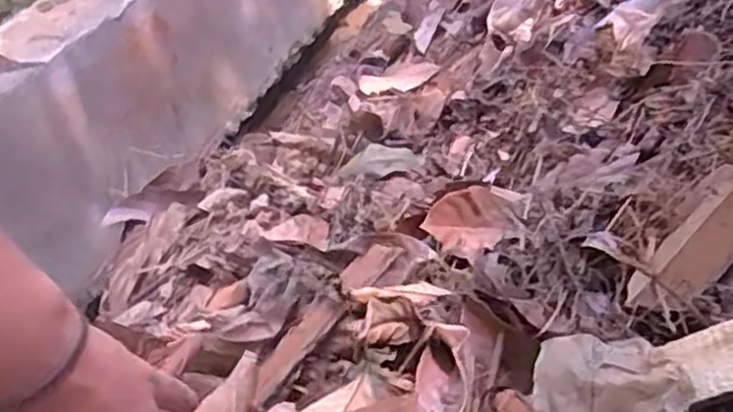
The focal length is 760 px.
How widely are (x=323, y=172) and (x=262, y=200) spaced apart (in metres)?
0.13

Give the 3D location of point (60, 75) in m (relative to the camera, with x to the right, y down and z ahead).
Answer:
(-0.789, -0.338, 1.997)

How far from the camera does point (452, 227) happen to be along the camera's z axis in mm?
625

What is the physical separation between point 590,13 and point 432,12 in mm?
448

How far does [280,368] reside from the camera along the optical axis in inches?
20.53

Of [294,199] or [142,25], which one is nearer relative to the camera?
[294,199]

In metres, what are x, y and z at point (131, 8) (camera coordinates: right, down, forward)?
(-0.715, -0.601, 2.338)

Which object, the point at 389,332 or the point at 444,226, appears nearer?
the point at 389,332

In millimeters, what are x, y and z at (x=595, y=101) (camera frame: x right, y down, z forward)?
(231, -105, 755)

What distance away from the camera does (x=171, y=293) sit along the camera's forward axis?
2.438ft

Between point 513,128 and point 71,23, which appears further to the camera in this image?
point 71,23

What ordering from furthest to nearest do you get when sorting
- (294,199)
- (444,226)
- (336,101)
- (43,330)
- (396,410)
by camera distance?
1. (336,101)
2. (294,199)
3. (444,226)
4. (396,410)
5. (43,330)

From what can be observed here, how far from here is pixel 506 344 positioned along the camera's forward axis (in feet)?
1.80

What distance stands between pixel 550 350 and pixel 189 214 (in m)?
0.48

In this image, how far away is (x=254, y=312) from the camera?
1.958 ft

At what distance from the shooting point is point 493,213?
0.66m

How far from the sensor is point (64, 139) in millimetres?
2004

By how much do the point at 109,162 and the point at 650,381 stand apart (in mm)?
1834

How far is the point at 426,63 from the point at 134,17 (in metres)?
1.41

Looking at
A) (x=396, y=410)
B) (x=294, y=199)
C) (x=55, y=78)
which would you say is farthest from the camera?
(x=55, y=78)

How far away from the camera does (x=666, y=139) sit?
634mm

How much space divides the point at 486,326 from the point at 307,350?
135mm

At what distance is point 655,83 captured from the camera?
2.292 ft
